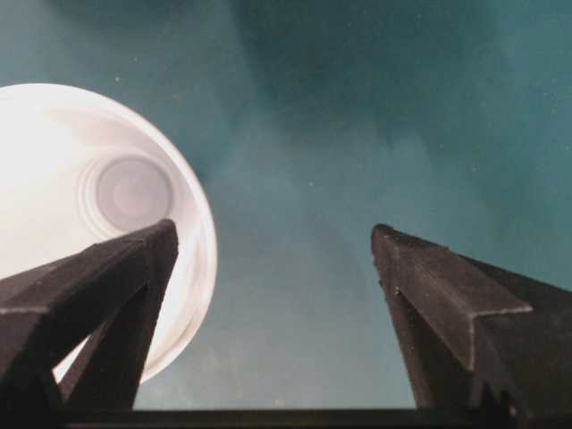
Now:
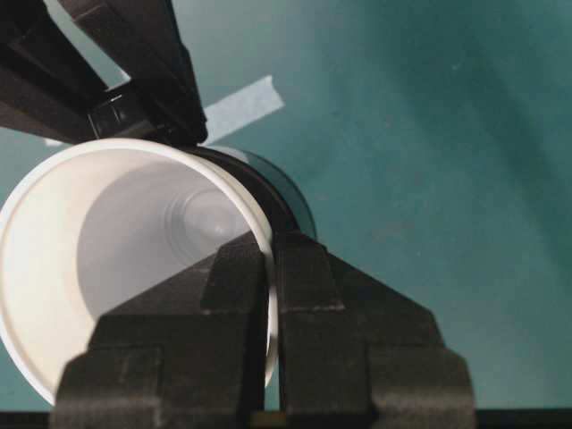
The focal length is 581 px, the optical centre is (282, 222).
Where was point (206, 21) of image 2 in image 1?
out of view
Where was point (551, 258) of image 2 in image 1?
[482, 193]
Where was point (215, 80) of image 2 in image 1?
out of view
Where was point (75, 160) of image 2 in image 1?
moved
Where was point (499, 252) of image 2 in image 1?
[415, 181]
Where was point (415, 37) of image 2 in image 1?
out of view
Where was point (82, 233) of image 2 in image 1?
out of view
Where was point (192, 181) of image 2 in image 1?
moved
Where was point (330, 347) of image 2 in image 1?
on the gripper
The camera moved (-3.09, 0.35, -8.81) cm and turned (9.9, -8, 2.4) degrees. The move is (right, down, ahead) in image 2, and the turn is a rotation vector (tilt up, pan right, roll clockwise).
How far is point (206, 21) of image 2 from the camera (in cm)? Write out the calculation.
Match in image 1: out of view, so can't triangulate
Estimated depth ≈ 30.3 cm
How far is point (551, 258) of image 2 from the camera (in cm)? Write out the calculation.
Match in image 1: (482, 193)
Lens distortion: small
With the camera's turn undone = (482, 193) rotated by (-9.9, 8, -2.4) degrees = (580, 284)
Parallax in x = 580 - 551 = 29 px
Pixels from centre = 580 - 282 = 298 px
Depth = (focal length × move right - pixels from centre × move ahead) / parallax = (581 × (-3.09) - 298 × (-8.81)) / 29 = (-1795.29 - (-2625.38)) / 29 = 830.09 / 29 = 28.6 cm
